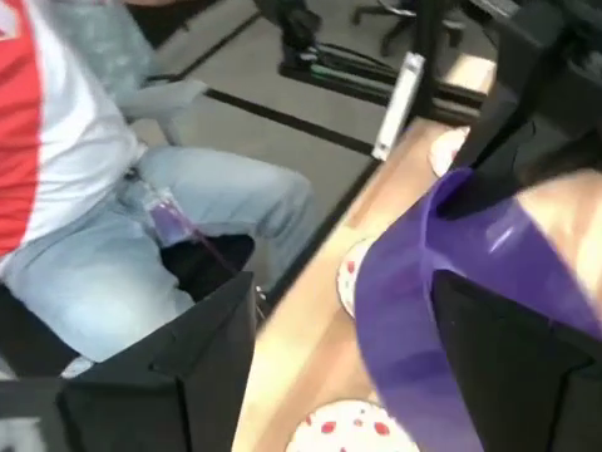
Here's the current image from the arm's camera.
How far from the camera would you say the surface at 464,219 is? 19.2 centimeters.
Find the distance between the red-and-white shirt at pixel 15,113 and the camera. 68.0 centimeters.
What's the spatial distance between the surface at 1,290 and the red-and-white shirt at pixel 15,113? 41.7 centimeters.
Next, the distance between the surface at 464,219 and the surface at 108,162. 78.8 centimeters.
